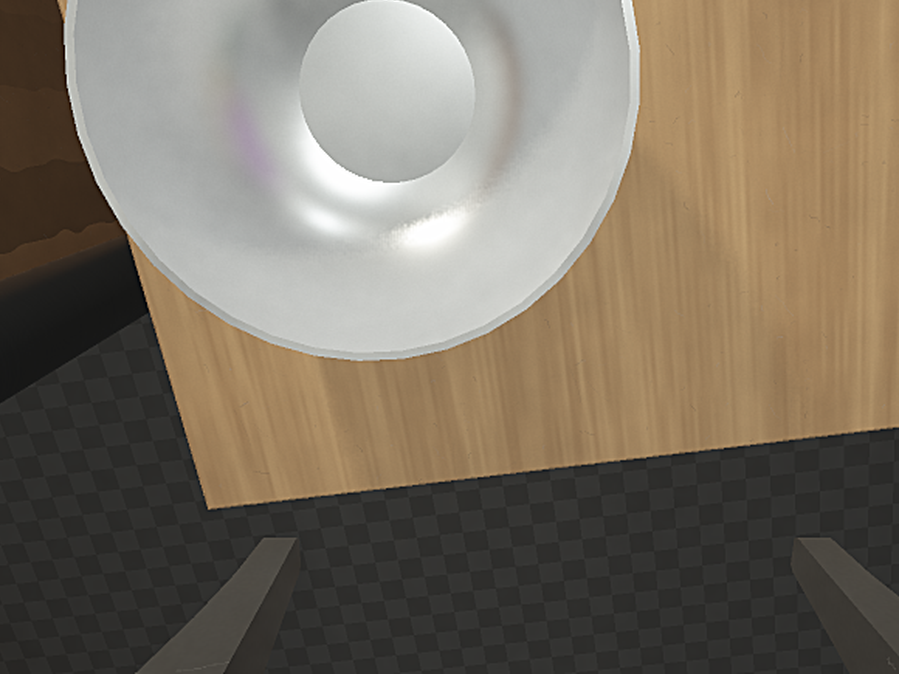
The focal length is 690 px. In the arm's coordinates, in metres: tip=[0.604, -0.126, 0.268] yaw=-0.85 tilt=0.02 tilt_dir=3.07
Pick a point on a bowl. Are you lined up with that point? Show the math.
Bowl: pixel (355, 120)
Going straight down, the gripper lands at: (518, 280)
Gap right in the image ≈ -0.068 m
Gap up in the image ≈ 0.069 m
Image right, in the arm's axes = (cos(yaw), sin(yaw)) = (cos(-0.85), sin(-0.85)) = (0.660, -0.751)
Image up, in the arm's axes = (-sin(yaw), cos(yaw)) = (0.751, 0.660)
Move = gap right · image right + gap up · image up = -0.068 · (0.660, -0.751) + 0.069 · (0.751, 0.660) = (0.007, 0.097) m
New position = tip + move = (0.604, -0.126) + (0.007, 0.097) = (0.611, -0.029) m
Length of the move = √(0.007² + 0.097²) = 0.097 m
Lined up (within 0.02 m)? 0.097 ≥ 0.02, so no
